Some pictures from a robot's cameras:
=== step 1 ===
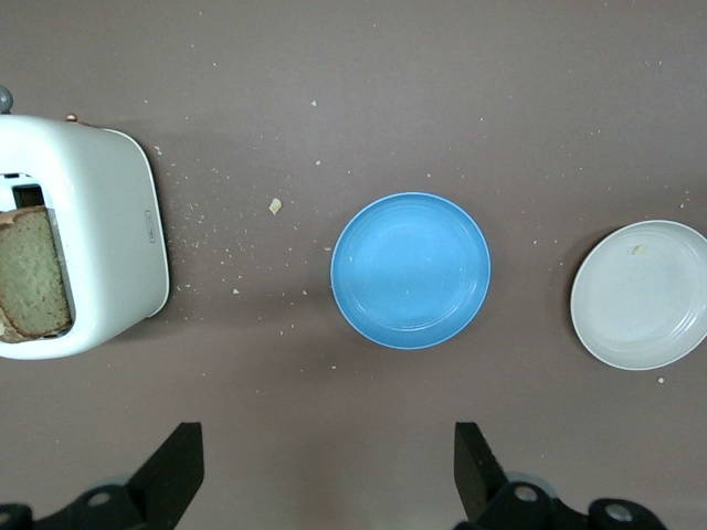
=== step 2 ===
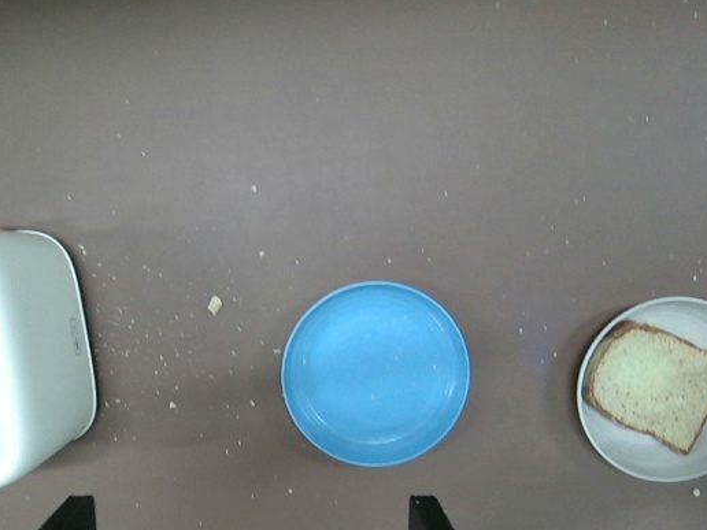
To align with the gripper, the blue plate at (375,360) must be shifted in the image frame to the left.
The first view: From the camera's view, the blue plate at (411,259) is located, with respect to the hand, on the right.
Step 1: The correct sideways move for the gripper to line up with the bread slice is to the left.
